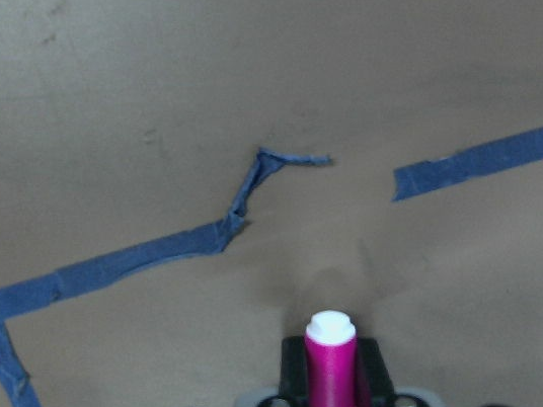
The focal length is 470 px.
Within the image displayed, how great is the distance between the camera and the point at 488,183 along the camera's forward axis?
14.5 cm

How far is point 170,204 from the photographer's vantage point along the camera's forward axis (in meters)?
0.146

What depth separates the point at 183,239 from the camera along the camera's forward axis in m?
0.148

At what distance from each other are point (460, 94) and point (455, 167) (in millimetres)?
23

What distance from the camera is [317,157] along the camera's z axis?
14.3cm

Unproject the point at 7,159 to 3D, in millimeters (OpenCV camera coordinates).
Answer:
(-79, -13, 144)

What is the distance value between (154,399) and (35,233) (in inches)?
2.58

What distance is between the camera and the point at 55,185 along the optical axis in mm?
145

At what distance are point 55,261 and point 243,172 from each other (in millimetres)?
65

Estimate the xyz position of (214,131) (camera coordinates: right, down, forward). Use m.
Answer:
(-0.017, -0.022, 0.142)

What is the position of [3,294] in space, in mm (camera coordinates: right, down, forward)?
(-83, 28, 151)

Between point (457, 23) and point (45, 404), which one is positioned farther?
point (45, 404)

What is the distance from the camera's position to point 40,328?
15.3cm

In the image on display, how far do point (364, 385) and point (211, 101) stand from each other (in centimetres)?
9.4

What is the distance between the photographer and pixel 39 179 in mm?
145

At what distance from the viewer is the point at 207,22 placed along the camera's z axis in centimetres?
13.7

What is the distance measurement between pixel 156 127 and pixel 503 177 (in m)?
0.109

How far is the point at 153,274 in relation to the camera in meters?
0.150

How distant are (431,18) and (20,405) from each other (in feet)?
0.585
